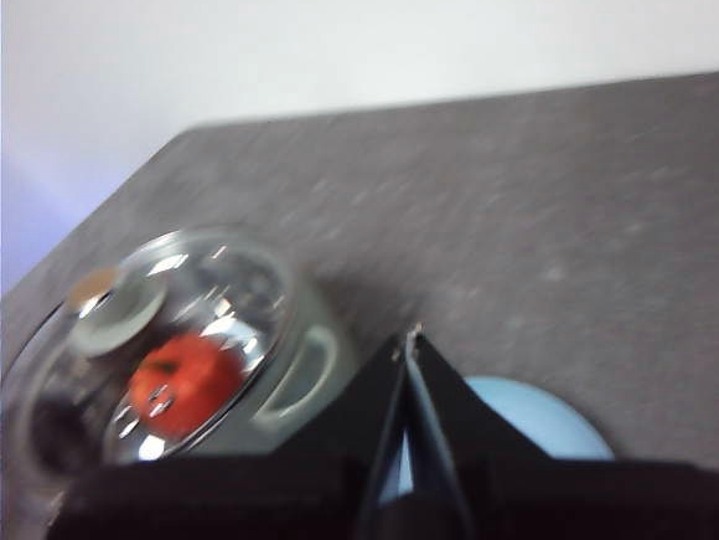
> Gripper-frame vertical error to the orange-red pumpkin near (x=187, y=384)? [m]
Down: 0.172 m.
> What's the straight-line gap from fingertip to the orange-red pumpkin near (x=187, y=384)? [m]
0.325 m.
